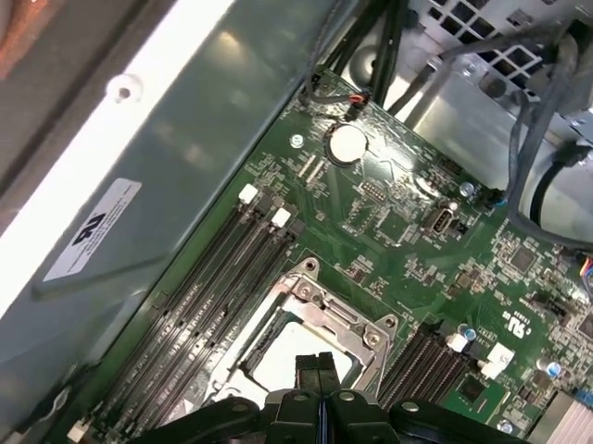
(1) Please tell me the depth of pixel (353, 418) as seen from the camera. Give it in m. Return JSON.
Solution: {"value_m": 0.097}
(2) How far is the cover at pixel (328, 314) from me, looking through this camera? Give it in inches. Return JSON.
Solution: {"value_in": 7.9}
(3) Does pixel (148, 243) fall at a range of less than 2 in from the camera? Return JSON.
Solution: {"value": false}
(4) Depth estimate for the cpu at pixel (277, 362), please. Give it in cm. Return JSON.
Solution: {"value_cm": 19.6}
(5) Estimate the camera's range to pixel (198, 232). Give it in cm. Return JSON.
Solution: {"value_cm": 20.1}
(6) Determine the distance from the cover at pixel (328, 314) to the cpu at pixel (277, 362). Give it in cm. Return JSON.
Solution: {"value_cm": 3.7}
